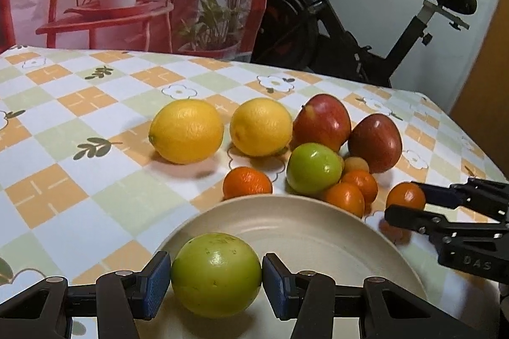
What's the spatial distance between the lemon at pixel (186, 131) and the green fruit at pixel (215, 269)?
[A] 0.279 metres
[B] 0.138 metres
B
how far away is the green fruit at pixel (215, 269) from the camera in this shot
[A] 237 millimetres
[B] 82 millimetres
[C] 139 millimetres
C
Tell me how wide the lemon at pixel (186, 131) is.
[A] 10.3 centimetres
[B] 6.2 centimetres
B
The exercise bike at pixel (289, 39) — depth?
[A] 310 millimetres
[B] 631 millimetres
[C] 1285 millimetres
C
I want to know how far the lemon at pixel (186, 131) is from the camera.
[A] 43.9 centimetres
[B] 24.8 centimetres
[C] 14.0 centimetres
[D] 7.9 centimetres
B
